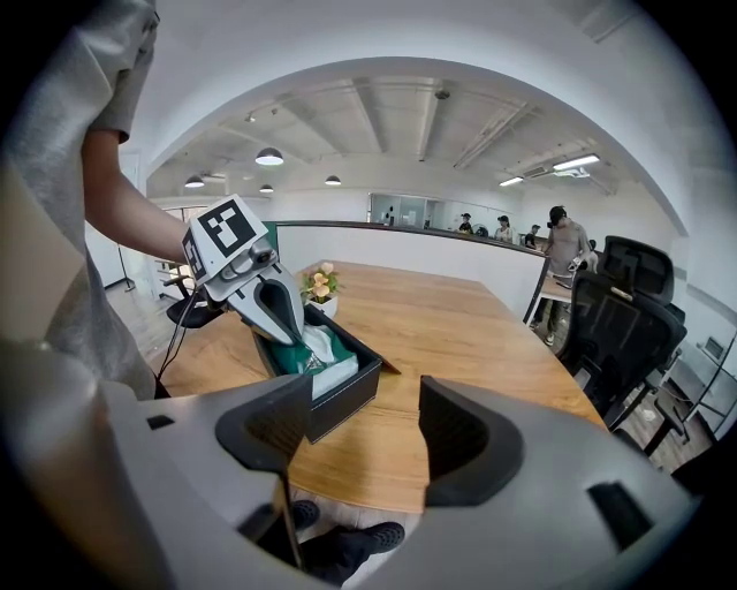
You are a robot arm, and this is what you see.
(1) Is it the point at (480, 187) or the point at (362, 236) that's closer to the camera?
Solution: point at (362, 236)
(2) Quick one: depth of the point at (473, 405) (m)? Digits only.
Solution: 0.063
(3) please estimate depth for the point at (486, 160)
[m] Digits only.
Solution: 3.944
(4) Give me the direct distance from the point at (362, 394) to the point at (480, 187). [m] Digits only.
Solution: 6.776
